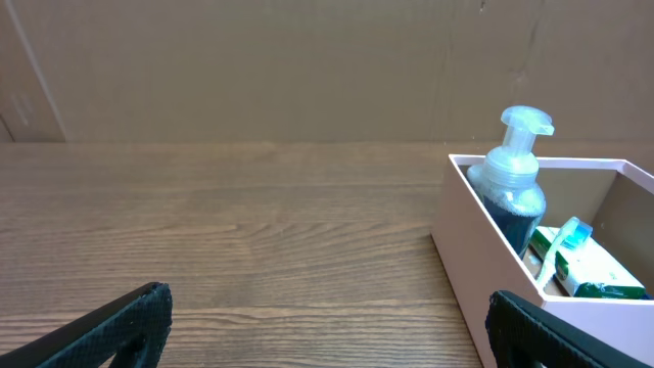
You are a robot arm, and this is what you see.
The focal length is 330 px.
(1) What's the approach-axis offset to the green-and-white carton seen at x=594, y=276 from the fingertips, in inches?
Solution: 6.3 in.
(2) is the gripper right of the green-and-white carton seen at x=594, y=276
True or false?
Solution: False.
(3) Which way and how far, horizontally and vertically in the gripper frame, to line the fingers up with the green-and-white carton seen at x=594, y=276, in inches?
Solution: Right: 9.4 in / down: 5.2 in.
